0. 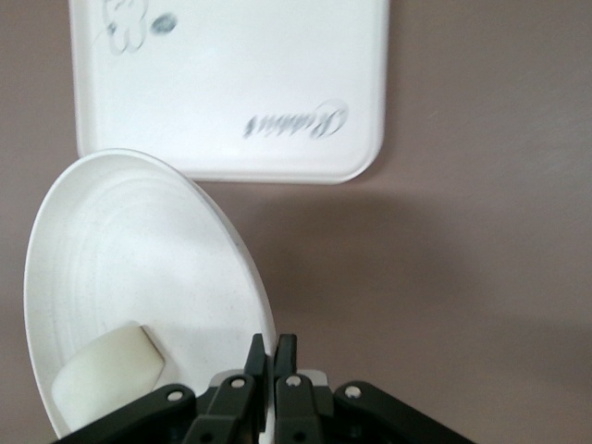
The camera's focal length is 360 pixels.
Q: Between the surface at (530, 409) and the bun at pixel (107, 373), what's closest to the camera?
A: the bun at pixel (107, 373)
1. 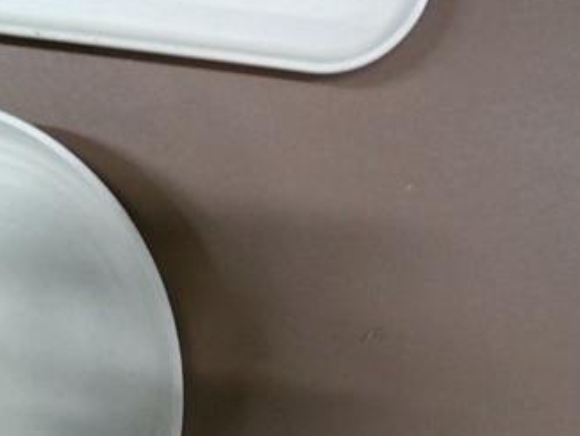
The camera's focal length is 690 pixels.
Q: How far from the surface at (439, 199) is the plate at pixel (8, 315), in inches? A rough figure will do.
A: 7 inches
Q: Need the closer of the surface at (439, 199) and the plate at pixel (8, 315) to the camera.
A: the surface at (439, 199)
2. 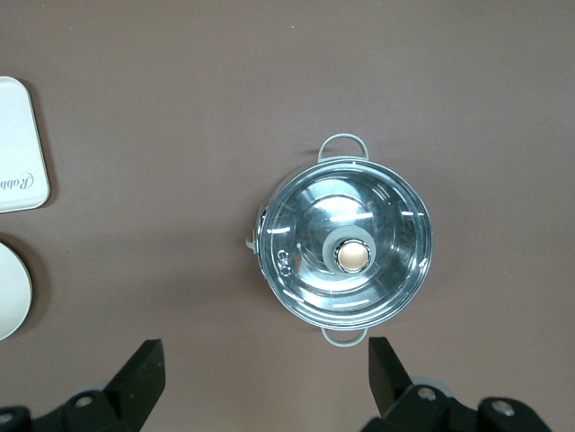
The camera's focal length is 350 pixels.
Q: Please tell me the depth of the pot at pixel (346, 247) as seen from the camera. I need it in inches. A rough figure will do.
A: 17 inches
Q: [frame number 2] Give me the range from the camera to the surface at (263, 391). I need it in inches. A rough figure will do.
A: 25 inches
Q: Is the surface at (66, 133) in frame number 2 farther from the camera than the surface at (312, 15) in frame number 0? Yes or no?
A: yes
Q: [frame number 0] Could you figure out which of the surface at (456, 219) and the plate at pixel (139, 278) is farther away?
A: the surface at (456, 219)
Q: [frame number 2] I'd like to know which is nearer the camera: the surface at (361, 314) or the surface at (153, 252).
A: the surface at (361, 314)
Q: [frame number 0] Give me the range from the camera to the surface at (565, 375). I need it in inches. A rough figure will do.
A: 9 inches
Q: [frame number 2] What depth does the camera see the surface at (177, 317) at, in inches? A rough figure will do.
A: 25 inches
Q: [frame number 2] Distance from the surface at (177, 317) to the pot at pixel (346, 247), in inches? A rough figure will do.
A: 14 inches
